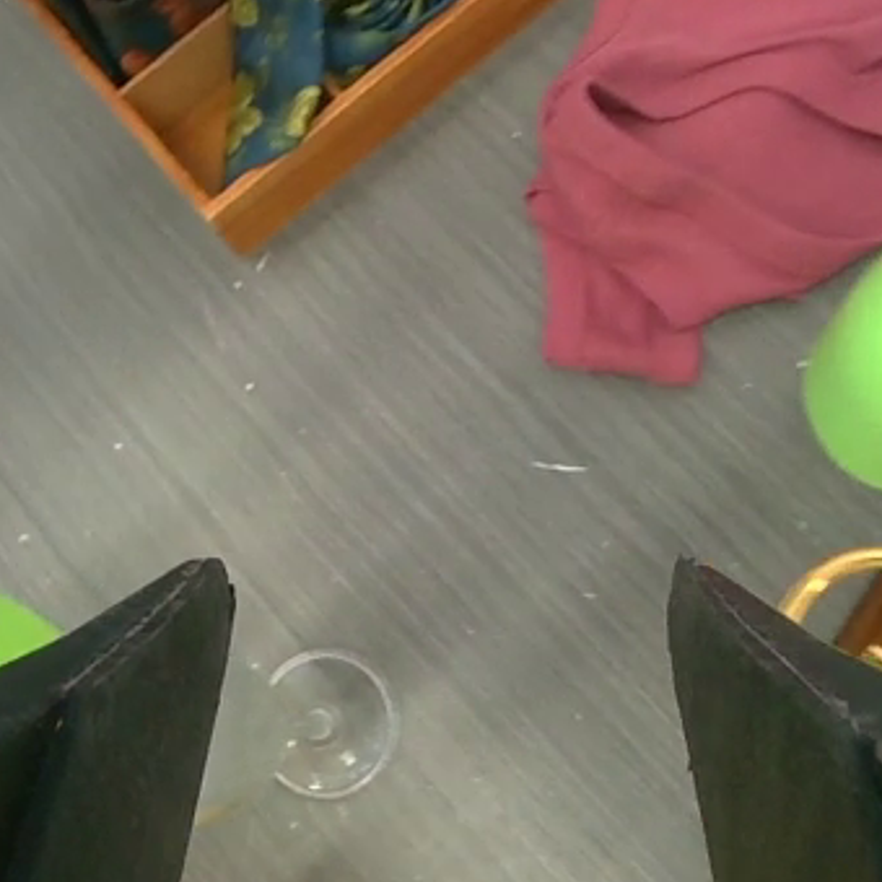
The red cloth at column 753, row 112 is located 0.399 m from the end effector's fingertips.
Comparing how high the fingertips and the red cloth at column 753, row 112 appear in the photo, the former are lower.
